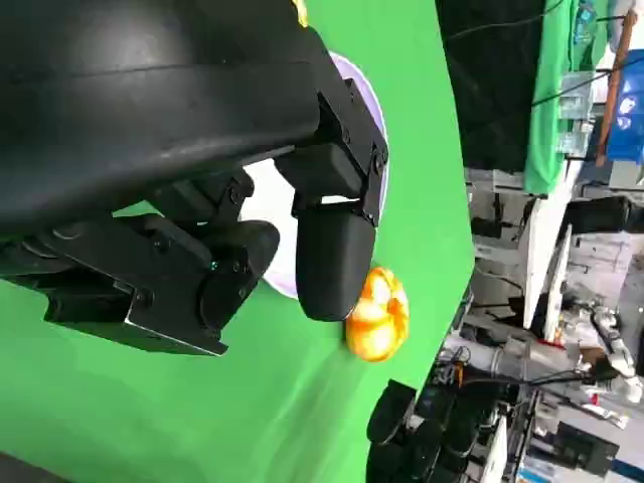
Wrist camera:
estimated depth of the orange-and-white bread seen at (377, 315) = 41.9 centimeters
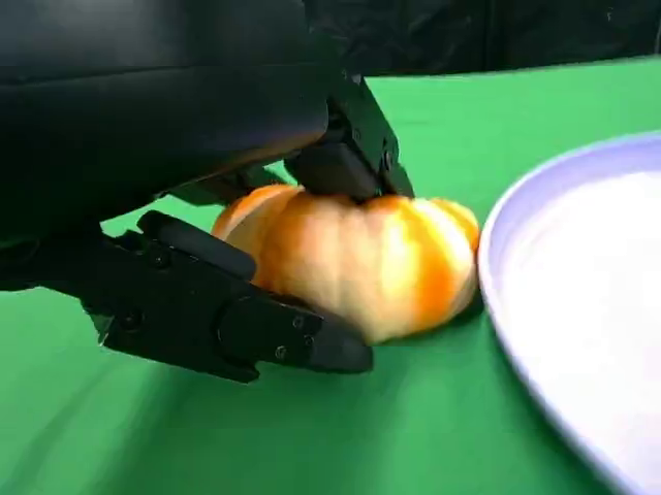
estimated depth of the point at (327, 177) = 12.2 centimeters
